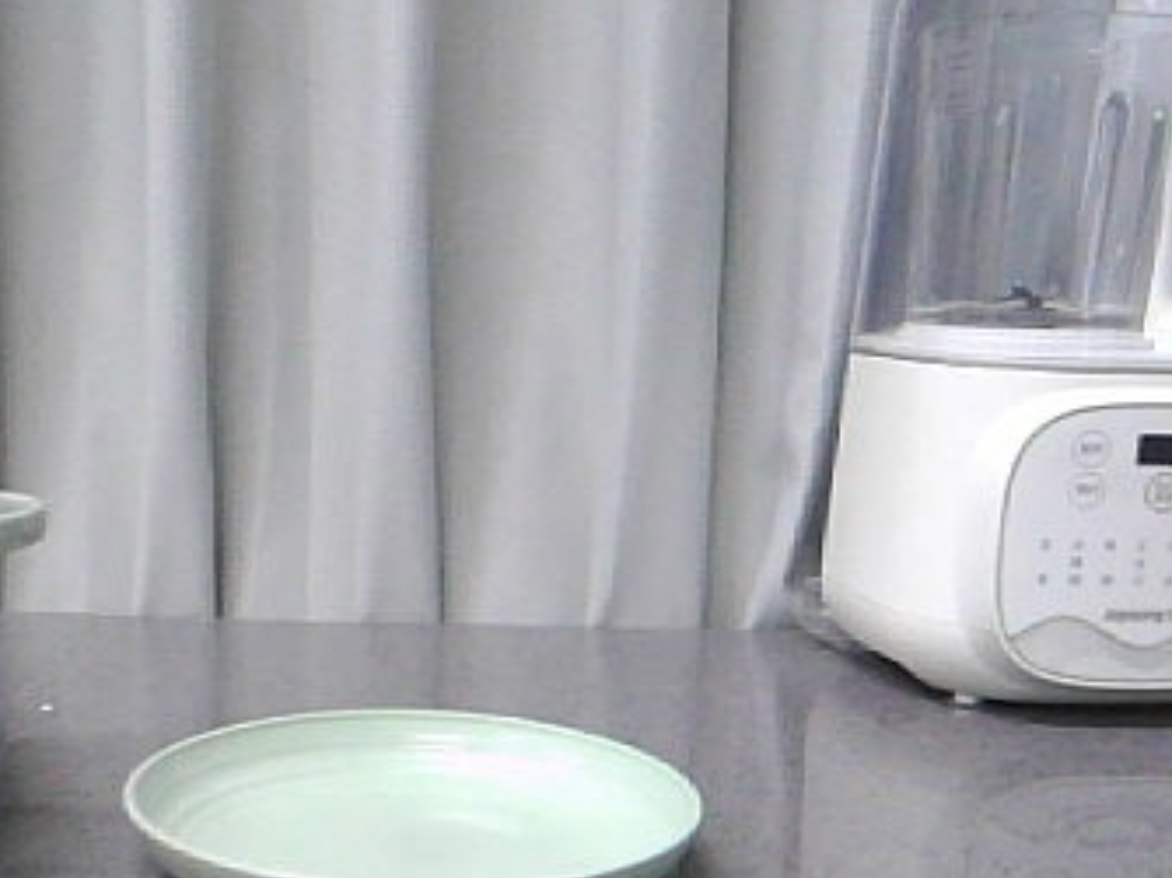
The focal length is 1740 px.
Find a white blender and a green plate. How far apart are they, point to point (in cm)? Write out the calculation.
White blender: at (1068, 480), depth ≈ 79.0 cm
Green plate: at (369, 827), depth ≈ 62.6 cm
Gap across the image ≈ 33.9 cm
Depth gap = 79.0 − 62.6 = 16.4 cm
Total distance = √(gap across the image² + depth gap²) = √(33.9² + 16.4²) = 37.7 cm
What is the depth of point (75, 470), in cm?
98.8
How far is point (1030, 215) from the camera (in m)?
0.894
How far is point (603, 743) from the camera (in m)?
0.667
